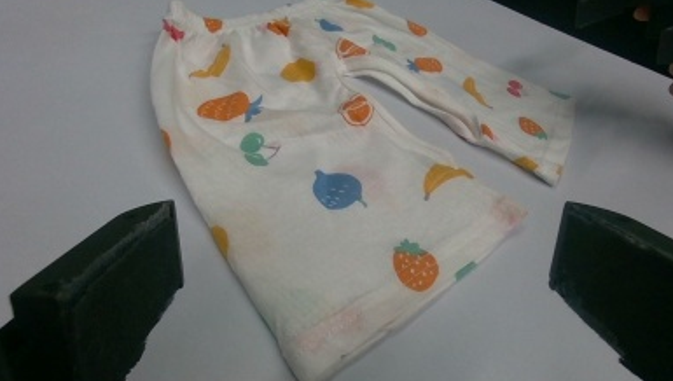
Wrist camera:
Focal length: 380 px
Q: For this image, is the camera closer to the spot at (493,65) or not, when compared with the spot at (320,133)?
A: no
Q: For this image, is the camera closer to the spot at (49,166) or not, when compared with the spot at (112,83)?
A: yes
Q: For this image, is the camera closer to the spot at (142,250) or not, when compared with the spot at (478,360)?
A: yes
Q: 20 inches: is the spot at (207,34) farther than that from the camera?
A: no
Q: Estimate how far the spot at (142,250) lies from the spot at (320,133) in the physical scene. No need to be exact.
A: Around 7 inches.
